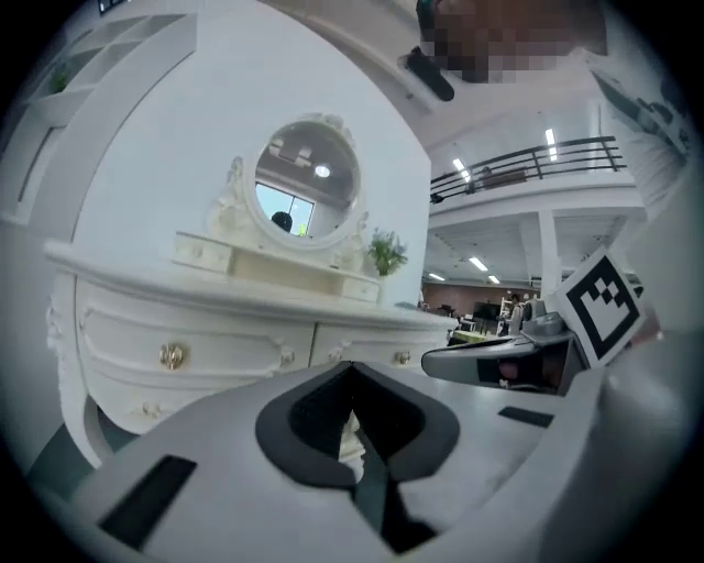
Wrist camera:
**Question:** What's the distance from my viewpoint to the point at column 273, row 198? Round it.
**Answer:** 60 cm.

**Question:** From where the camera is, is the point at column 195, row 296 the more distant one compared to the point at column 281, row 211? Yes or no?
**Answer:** No.

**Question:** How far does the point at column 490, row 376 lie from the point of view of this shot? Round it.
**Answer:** 10 cm.

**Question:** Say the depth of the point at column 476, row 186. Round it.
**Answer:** 256 cm.

